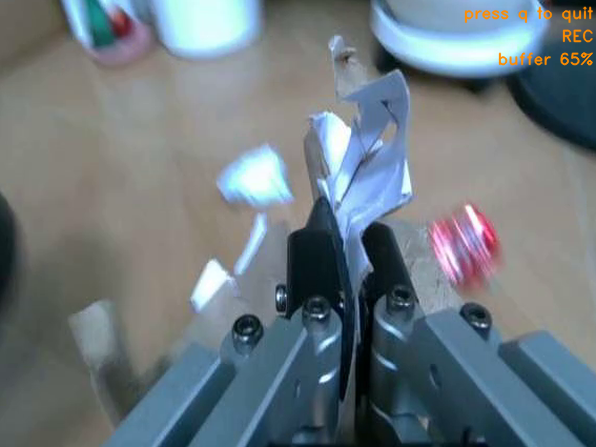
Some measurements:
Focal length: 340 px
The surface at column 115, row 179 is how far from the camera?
approximately 747 mm
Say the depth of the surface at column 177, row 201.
approximately 684 mm
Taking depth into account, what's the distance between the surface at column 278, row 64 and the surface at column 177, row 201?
approximately 506 mm
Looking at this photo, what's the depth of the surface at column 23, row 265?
approximately 614 mm
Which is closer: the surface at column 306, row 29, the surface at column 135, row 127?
the surface at column 135, row 127
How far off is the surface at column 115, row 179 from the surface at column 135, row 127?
approximately 170 mm
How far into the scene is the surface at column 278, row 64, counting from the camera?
approximately 1022 mm
